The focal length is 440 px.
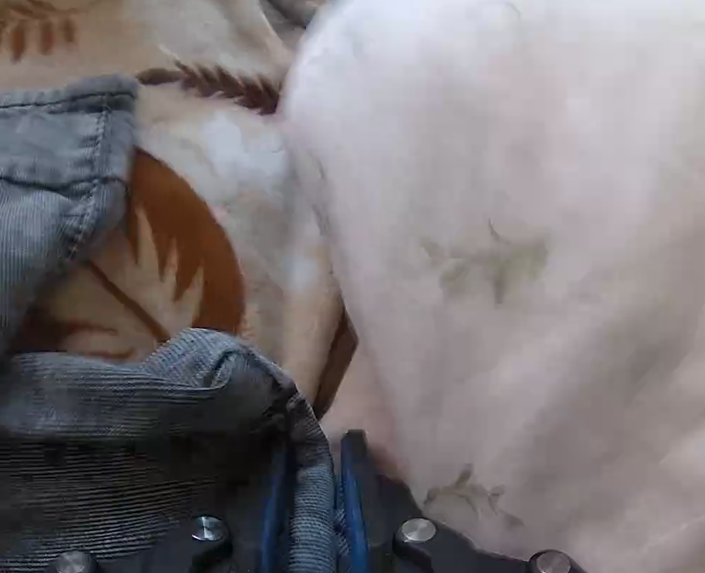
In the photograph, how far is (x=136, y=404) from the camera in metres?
0.081

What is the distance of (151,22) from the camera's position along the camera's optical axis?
8.26 inches

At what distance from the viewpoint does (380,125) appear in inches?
3.54

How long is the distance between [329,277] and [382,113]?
0.264 ft

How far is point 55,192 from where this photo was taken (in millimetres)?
119

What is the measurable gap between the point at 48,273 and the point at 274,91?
151mm

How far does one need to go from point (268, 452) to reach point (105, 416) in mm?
41

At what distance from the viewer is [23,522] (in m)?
0.069

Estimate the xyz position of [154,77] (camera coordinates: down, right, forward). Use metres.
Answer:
(-0.108, -0.096, 0.186)

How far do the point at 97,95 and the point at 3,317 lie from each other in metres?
0.106

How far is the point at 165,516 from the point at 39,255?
0.266 feet

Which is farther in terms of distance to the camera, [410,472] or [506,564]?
[410,472]

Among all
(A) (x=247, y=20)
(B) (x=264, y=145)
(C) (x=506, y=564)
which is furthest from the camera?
(A) (x=247, y=20)

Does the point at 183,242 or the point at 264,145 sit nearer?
the point at 183,242

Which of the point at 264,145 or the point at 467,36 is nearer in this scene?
the point at 467,36

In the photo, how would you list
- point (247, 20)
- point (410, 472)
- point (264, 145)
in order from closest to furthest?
point (410, 472), point (264, 145), point (247, 20)

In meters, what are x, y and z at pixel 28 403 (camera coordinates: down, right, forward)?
(0.024, -0.071, 0.075)

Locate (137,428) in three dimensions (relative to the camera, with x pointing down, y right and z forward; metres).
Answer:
(0.030, -0.046, 0.083)

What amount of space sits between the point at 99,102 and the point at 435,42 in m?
0.135

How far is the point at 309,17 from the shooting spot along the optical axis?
23.6 cm

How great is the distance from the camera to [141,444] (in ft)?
0.287

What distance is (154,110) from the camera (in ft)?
0.571

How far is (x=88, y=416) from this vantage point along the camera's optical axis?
3.09 inches
